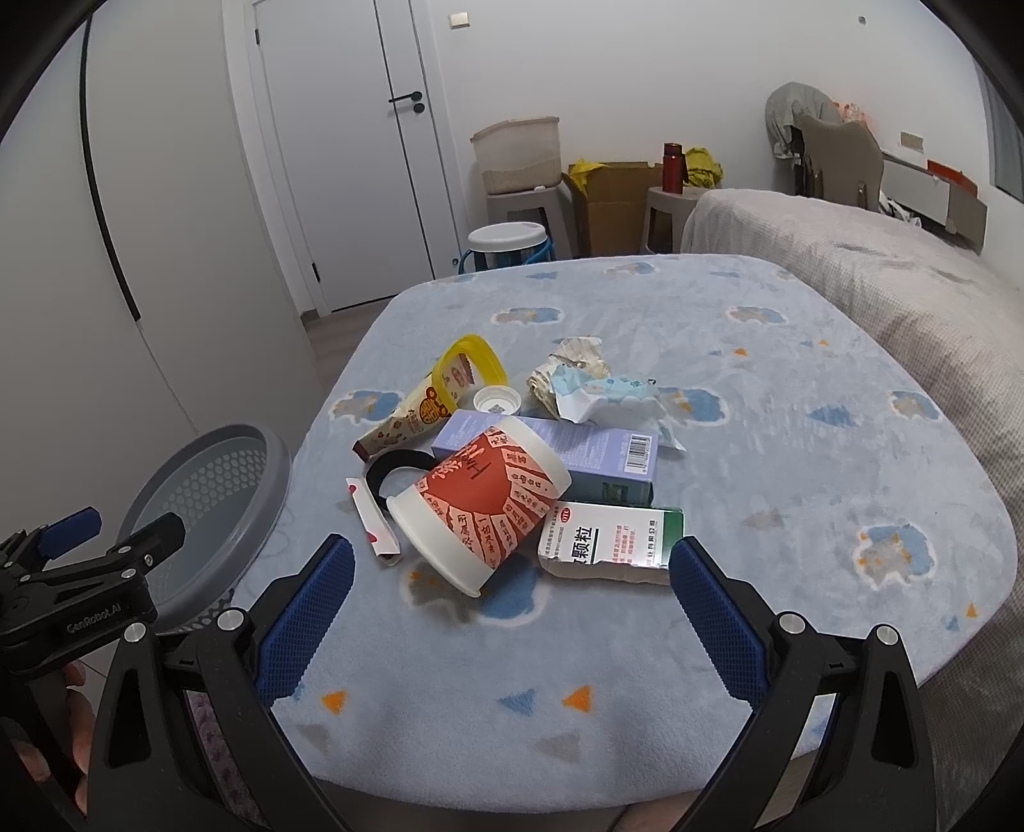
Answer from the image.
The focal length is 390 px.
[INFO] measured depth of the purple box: 237 mm
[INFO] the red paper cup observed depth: 184 mm
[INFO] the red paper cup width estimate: 56 mm
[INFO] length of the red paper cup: 80 mm
